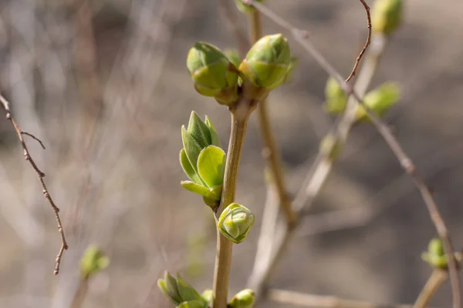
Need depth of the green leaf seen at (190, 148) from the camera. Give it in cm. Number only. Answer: 16.6
